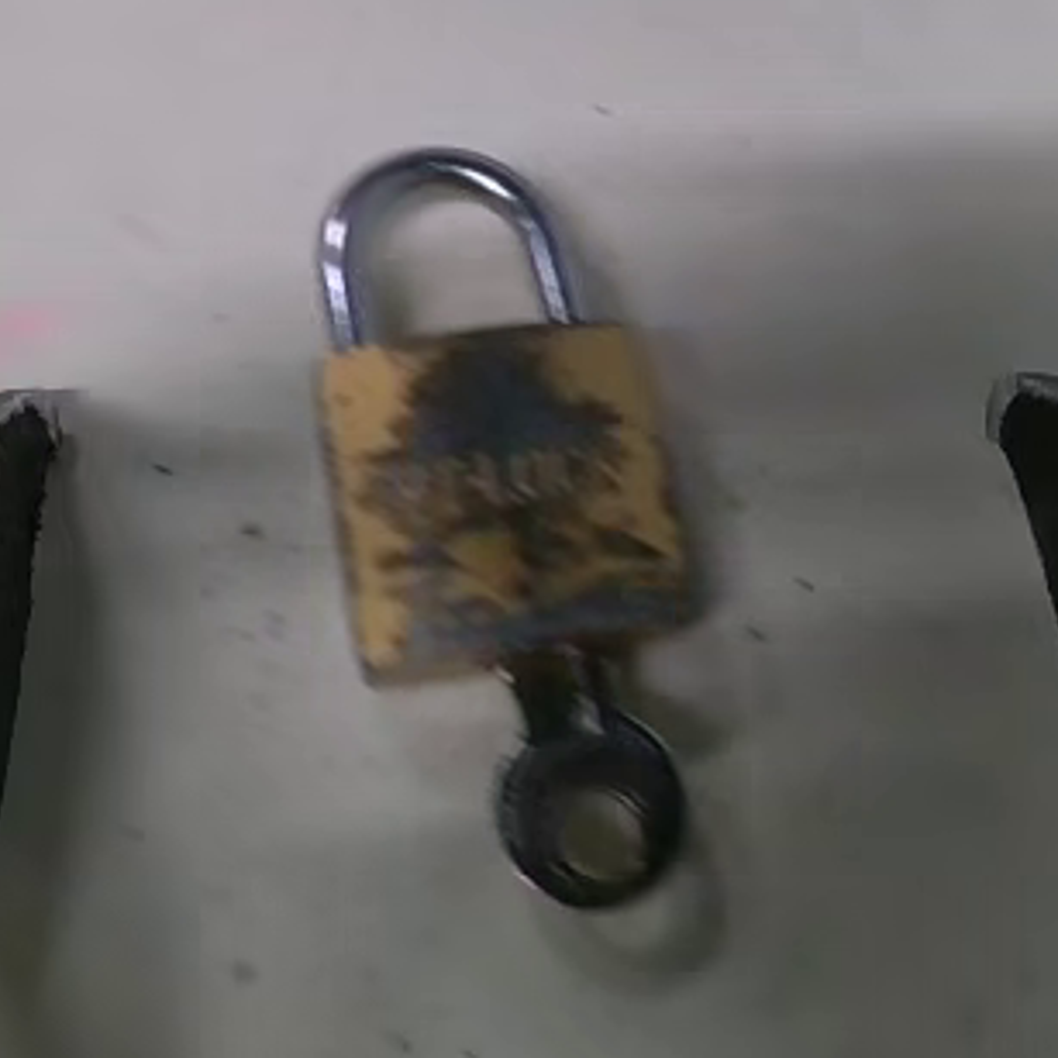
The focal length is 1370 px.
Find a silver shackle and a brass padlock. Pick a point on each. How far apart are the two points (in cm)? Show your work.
Silver shackle: at (363, 205), depth ≈ 10.7 cm
Brass padlock: at (501, 484), depth ≈ 9.1 cm
Offset in the image plane ≈ 2.3 cm
Depth offset = 10.7 - 9.1 = 1.6 cm
Total distance = sqrt(offset in the image plane^2 + depth offset^2) = sqrt(2.3^2 + 1.6^2) = 2.8 cm
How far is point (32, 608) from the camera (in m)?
0.096
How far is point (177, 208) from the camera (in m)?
0.109
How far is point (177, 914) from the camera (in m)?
0.088
